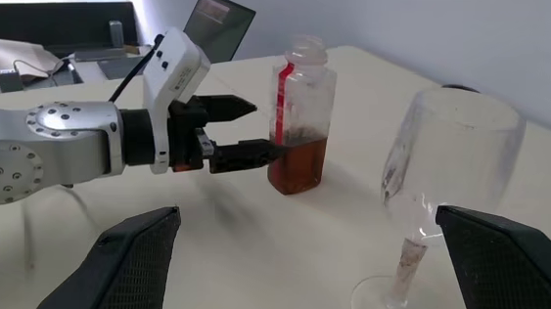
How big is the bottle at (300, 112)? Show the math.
Physical span ~ 15.7 cm
Opposite edges: (293, 194), (308, 36)
Span in the image = sqrt((308 - 293)**2 + (194 - 36)**2) = 159 px
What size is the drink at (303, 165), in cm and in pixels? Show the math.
Physical span ~ 6.1 cm
Opposite edges: (268, 177), (323, 159)
Span in the image = sqrt((323 - 268)**2 + (177 - 159)**2) = 58 px
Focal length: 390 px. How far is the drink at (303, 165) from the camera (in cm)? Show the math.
Distance from the camera = focal length * physical span / span in the image = 390 * 6.1 / 58 = 41.0 cm
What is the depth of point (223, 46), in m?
0.833
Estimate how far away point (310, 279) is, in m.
0.319
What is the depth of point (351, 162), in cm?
46.5
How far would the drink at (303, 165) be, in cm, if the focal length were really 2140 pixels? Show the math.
Distance from the camera = focal length * physical span / span in the image = 2140 * 6.1 / 58 = 225.1 cm
